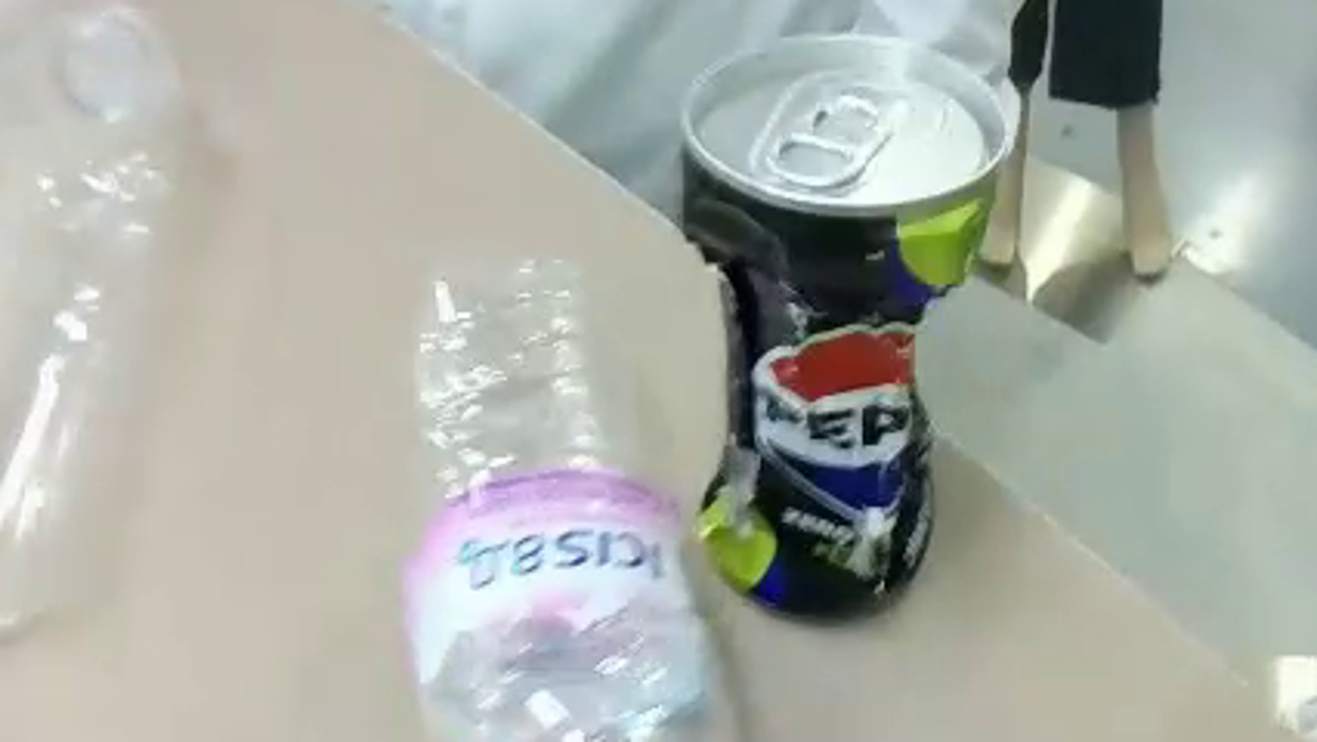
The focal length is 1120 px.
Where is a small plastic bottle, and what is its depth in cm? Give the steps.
Pixel: (554, 629)
Edge pixels: (424, 689), (701, 622)
Size in pixels = √((701 − 424)² + (689 − 622)²) = 285 px
Physical size ≈ 5.0 cm
Depth = focal length × physical size / size in pixels = 1120 × 5.0 / 285 = 19.6 cm
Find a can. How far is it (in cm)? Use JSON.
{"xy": [845, 156], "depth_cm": 16.8}
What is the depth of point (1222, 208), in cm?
159.2
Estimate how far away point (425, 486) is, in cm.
26.8
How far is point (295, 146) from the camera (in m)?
0.362
